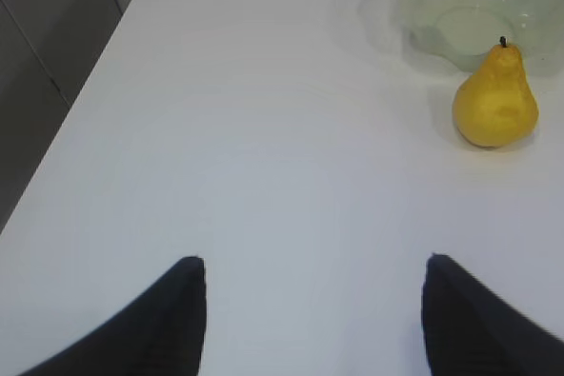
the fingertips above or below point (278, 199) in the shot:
below
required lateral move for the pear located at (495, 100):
right
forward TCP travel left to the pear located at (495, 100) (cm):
28.6
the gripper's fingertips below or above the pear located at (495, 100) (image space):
below
